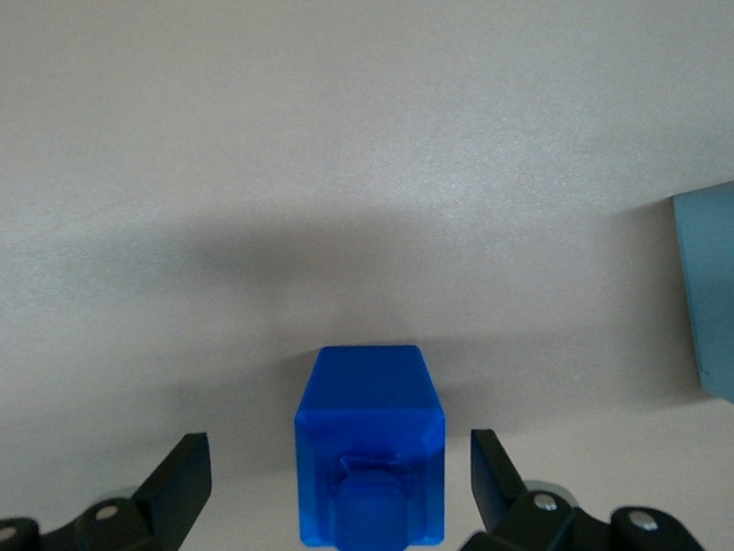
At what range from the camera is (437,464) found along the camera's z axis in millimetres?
136

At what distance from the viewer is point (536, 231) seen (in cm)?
19.6

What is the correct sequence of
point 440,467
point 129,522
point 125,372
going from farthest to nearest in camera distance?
point 125,372
point 440,467
point 129,522

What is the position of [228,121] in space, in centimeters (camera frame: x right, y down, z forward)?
(-6.3, -6.8, 19.2)

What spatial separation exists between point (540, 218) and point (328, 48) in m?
0.118

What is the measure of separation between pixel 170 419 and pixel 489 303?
0.158 metres

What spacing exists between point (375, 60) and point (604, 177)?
112mm

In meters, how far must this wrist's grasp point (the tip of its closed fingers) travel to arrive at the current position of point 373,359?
0.036

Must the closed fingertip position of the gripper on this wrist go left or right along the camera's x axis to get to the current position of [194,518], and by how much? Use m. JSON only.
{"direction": "left", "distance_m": 0.042}

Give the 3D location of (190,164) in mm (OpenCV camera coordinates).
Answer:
(-80, -49, 194)

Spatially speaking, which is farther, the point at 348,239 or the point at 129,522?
the point at 348,239

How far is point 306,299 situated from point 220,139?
3.13 inches

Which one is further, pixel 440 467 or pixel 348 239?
pixel 348 239

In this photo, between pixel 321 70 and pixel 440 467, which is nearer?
pixel 440 467

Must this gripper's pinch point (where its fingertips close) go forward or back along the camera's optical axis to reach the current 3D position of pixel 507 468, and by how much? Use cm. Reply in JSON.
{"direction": "back", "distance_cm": 4.4}

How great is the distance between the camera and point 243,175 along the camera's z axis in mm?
195

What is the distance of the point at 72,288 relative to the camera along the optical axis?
200 mm

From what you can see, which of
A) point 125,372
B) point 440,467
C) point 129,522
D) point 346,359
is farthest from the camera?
point 125,372

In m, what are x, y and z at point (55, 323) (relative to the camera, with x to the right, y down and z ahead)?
(-0.146, 0.022, 0.202)

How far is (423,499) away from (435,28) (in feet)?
0.600

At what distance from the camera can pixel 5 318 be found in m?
0.202

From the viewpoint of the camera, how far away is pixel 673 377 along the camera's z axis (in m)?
0.202

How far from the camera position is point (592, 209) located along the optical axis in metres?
0.195

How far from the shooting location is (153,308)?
0.660 feet

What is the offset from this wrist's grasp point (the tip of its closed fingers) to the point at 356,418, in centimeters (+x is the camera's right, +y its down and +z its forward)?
(0.5, -0.9, -1.9)

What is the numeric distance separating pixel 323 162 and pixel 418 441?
122mm

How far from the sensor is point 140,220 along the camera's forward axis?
0.197 meters
